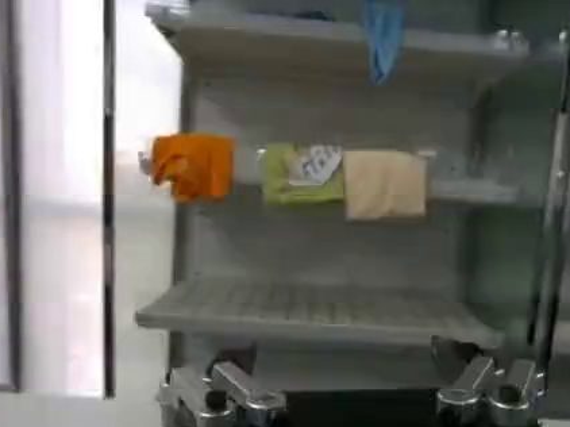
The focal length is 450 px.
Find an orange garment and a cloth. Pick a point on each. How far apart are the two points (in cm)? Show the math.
Orange garment: pixel (192, 157), depth ≈ 101.9 cm
Cloth: pixel (384, 173), depth ≈ 105.1 cm
Difference across the image ≈ 44.2 cm
Depth difference = 105.1 - 101.9 = 3.2 cm
Straight-line distance = sqrt(difference across the image^2 + depth difference^2) = sqrt(44.2^2 + 3.2^2) = 44.3 cm
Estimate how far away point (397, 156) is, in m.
1.06
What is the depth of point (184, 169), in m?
1.01
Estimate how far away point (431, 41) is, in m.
1.06
